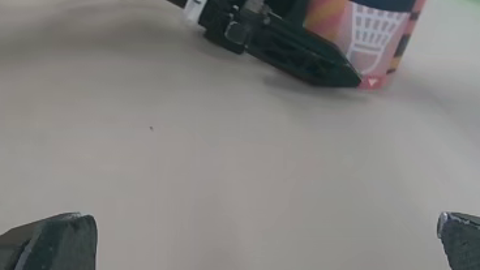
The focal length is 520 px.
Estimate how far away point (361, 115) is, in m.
0.29
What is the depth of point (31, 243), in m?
0.07
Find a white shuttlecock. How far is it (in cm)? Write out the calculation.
Location: (373, 26)
Endpoints: (370, 69), (381, 10)
Size in pixels = √((381 − 370)² + (69 − 10)²) = 60 px
Physical size ≈ 3.6 cm
Distance = focal length × physical size / size in pixels = 520 × 3.6 / 60 = 31.2 cm
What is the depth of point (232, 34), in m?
0.30
